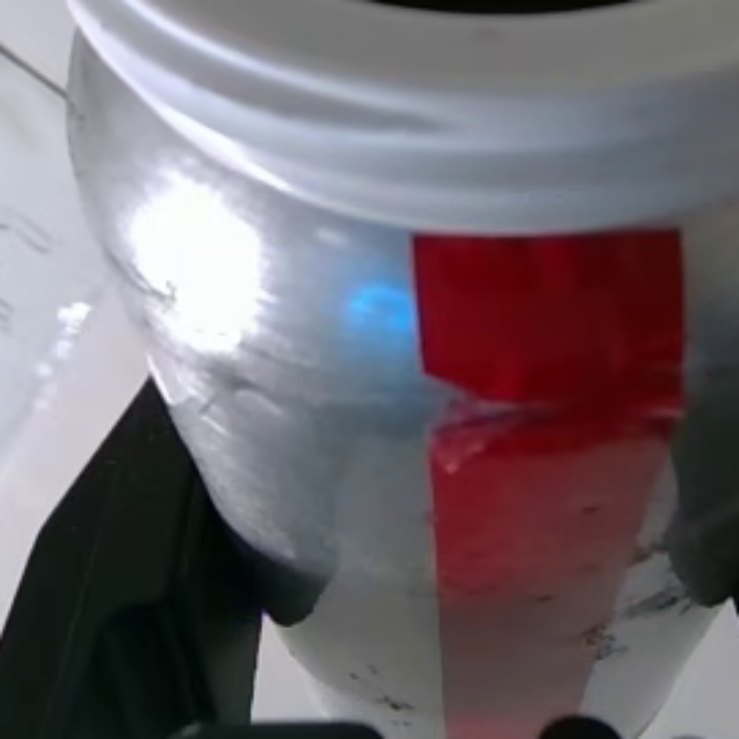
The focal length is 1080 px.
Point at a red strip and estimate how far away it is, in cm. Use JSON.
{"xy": [560, 328], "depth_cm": 5.6}
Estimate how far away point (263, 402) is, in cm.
6.4
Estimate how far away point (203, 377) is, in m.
0.07
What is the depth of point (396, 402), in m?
0.06
